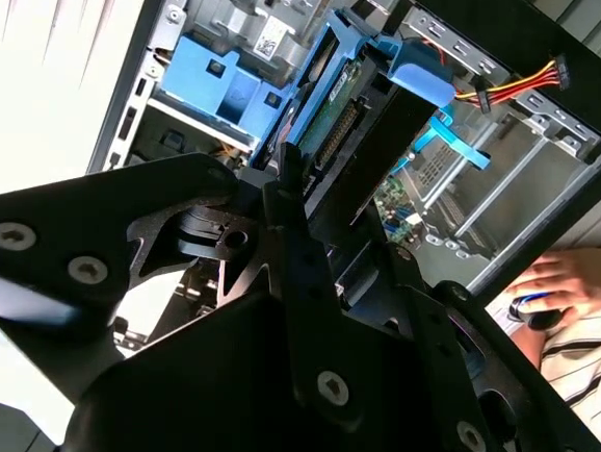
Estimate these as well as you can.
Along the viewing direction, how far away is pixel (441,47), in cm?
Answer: 26.3 cm
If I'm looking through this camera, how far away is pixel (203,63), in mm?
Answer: 259 mm
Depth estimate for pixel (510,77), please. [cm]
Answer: 27.2 cm
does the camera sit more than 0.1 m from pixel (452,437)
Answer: no
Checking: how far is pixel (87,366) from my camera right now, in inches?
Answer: 2.6 in
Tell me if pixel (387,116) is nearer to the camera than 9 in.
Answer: yes
